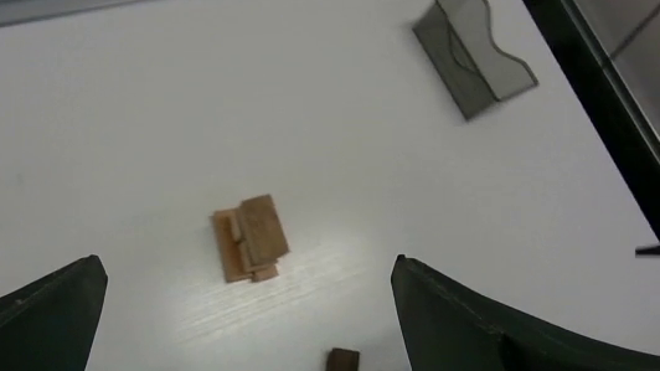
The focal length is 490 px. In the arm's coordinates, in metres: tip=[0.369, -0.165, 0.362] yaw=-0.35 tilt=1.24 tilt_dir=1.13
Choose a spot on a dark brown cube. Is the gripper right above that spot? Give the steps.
Dark brown cube: pixel (341, 360)
Spot straight below the gripper: (168, 349)
Offset right in the image ≈ 0.175 m
Offset up in the image ≈ -0.010 m
Image right, in the arm's axes = (cos(yaw), sin(yaw)) = (cos(-0.35), sin(-0.35)) = (0.939, -0.343)
Image up, in the arm's axes = (-sin(yaw), cos(yaw)) = (0.343, 0.939)
Move = offset right × image right + offset up × image up = 0.175 × (0.939, -0.343) + (-0.010) × (0.343, 0.939) = (0.161, -0.069) m
Goal = tip + move = (0.369, -0.165) + (0.161, -0.069) = (0.530, -0.234) m
Length of the move = √(0.161² + (-0.069)²) = 0.175 m
Lined up (within 0.02 m)? 0.175 ≥ 0.02, so no
